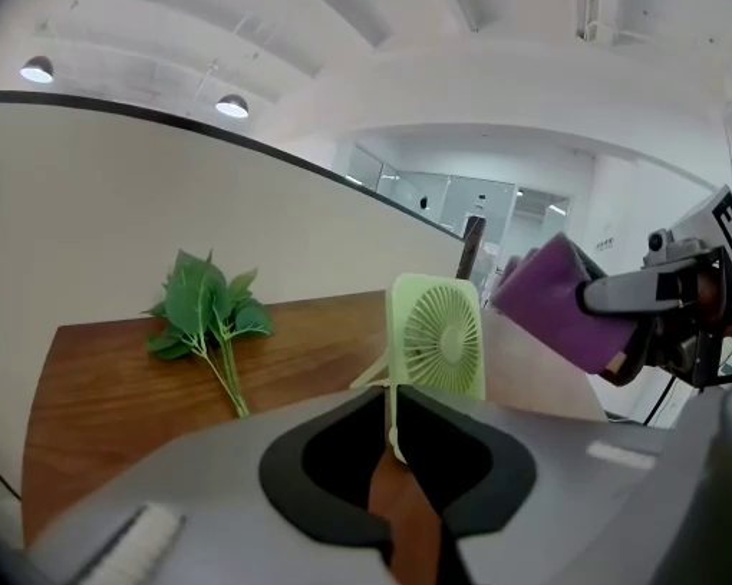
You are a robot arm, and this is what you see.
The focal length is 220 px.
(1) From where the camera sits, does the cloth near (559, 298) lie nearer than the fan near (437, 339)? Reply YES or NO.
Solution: YES.
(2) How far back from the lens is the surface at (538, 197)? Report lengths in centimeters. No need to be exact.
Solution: 276 centimeters.
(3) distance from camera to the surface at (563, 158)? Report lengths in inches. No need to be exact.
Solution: 85 inches.
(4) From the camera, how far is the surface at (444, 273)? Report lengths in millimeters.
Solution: 1124 millimeters.
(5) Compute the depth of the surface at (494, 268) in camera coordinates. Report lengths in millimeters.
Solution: 3228 millimeters.
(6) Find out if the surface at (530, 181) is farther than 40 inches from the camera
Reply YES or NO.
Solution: YES.
